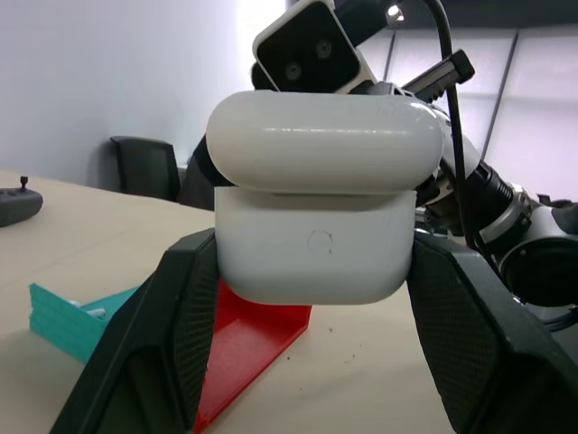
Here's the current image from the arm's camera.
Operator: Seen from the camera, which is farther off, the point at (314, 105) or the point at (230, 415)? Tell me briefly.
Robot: The point at (230, 415), I'd say.
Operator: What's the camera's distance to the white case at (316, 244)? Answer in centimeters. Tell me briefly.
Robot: Somewhere near 8.6 cm.
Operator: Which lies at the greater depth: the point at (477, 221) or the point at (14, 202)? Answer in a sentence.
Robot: The point at (14, 202) sits farther back.
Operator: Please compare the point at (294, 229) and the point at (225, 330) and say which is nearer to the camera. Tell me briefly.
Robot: The point at (294, 229), it seems.
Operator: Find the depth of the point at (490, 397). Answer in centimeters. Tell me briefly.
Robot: 6.1 cm, roughly.
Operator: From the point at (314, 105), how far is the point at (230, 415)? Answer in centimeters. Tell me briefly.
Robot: Around 21.1 cm, point to point.
